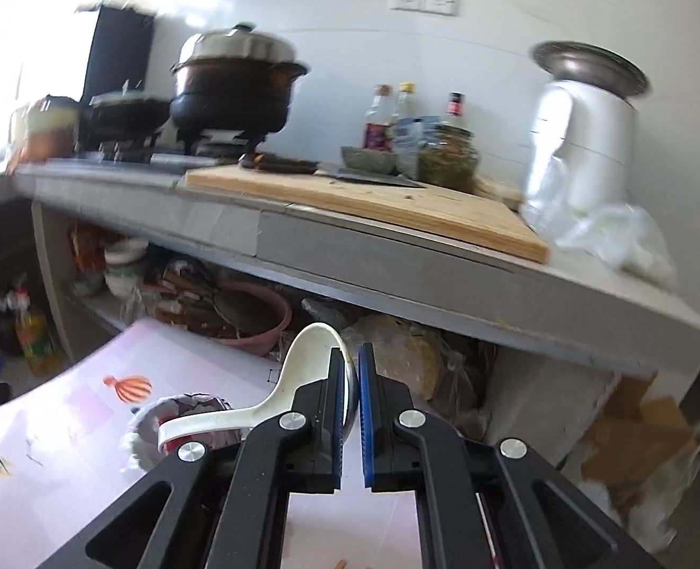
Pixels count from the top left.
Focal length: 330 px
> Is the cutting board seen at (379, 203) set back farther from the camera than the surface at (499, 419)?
no
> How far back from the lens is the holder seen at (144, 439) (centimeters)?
20.4 cm
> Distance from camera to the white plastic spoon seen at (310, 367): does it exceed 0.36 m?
no
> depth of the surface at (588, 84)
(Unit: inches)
16.1 in
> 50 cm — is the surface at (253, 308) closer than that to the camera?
no
